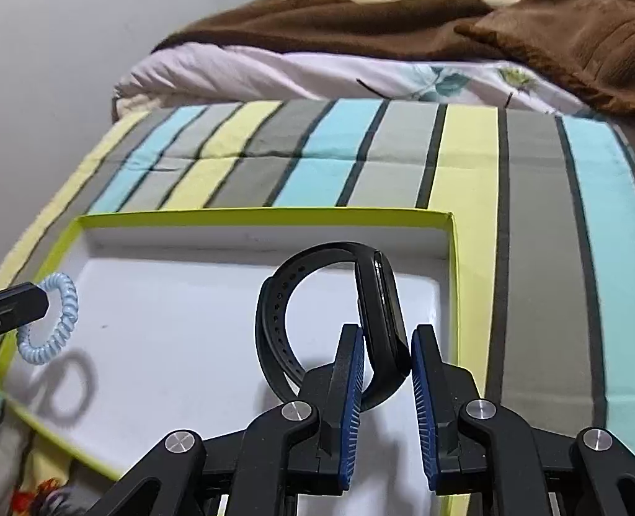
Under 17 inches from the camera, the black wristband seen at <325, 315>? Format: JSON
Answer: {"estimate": true}
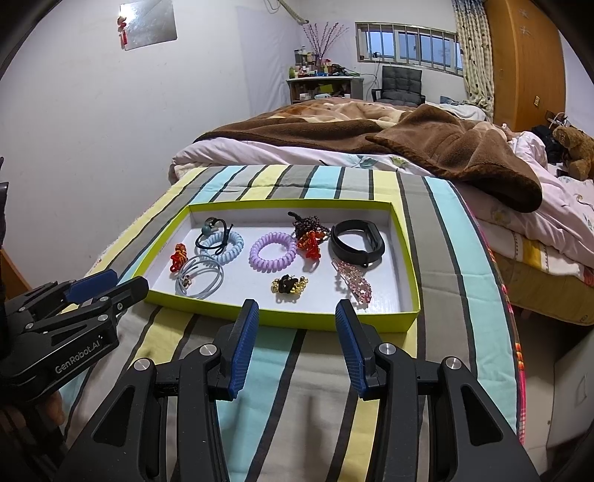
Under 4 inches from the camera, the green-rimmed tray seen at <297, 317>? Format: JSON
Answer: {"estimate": false}
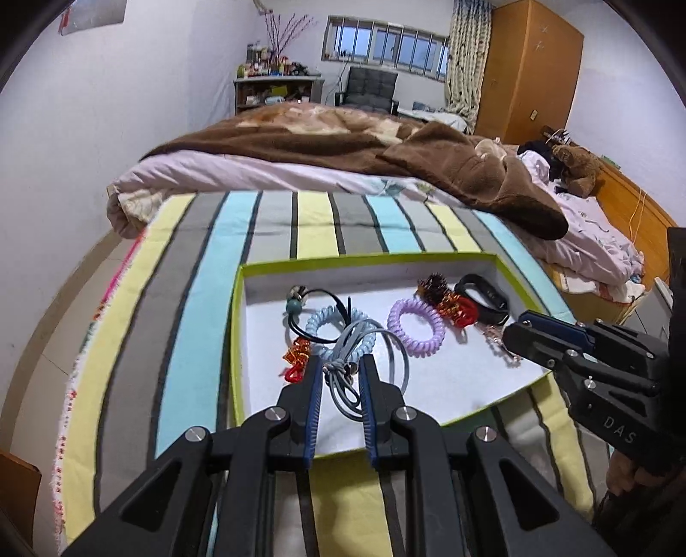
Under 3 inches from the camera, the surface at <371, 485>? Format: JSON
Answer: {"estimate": false}
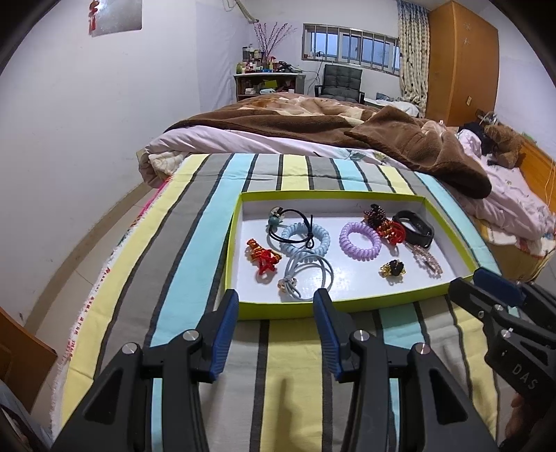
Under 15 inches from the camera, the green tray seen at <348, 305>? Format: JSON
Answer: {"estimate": true}
